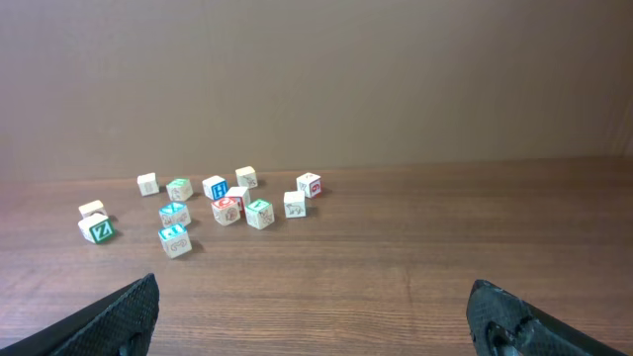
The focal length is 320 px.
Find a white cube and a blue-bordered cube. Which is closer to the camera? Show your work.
White cube: pixel (293, 197), depth ≈ 47.3 cm
Blue-bordered cube: pixel (174, 236), depth ≈ 41.0 cm
Comparison: 41.0 < 47.3
Answer: blue-bordered cube
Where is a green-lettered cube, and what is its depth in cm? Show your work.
Position in the image: (95, 225)
Opposite edges: (91, 216), (103, 241)
Apparent span = √((103 - 91)² + (241 - 216)²) = 28 px
Physical span ≈ 4.0 cm
Depth = focal length × physical span / apparent span = 320 × 4.0 / 28 = 45.7 cm
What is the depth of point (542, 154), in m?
0.591
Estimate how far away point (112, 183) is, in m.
0.653
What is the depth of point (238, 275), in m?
0.377
